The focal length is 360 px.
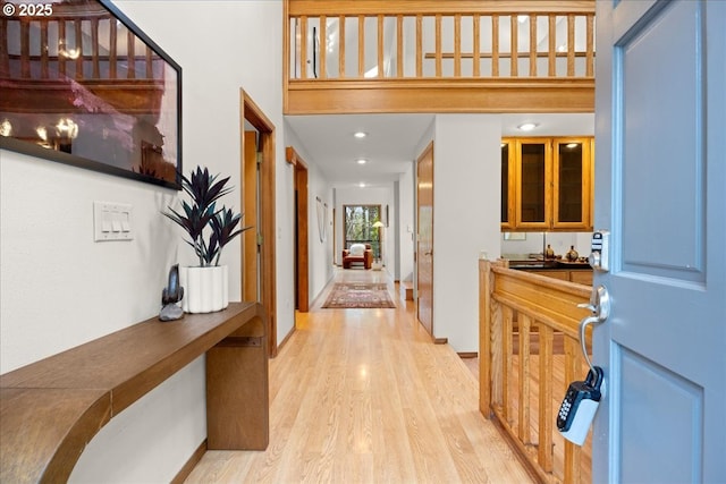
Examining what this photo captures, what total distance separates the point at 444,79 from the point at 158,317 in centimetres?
316

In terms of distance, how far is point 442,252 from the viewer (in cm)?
354

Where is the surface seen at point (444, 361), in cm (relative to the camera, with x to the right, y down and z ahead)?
(70, 103, 313)

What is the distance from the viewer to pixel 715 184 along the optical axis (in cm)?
58

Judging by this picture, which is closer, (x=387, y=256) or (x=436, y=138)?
(x=436, y=138)

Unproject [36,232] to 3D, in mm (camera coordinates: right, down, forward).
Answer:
(-839, -23, 932)

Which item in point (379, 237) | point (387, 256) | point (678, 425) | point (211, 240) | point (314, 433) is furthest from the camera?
point (379, 237)

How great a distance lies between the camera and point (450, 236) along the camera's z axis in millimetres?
3533

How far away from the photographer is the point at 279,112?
3.47 m

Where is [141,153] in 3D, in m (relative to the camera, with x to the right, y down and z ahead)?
(-0.81, -0.32, 1.32)

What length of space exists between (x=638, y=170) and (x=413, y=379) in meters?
2.33

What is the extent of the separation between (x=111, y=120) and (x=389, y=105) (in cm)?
272

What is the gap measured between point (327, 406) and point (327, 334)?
1.66 metres

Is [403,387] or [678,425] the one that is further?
[403,387]

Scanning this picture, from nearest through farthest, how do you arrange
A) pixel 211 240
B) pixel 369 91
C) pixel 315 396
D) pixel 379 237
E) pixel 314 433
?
1. pixel 211 240
2. pixel 314 433
3. pixel 315 396
4. pixel 369 91
5. pixel 379 237

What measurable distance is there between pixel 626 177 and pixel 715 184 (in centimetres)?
24

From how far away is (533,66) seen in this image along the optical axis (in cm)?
346

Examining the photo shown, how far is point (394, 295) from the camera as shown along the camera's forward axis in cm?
659

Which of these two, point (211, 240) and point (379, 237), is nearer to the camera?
point (211, 240)

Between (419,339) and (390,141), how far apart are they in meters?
2.41

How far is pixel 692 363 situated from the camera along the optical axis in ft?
2.02

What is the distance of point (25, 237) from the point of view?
2.96 ft

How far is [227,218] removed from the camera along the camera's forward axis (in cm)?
159
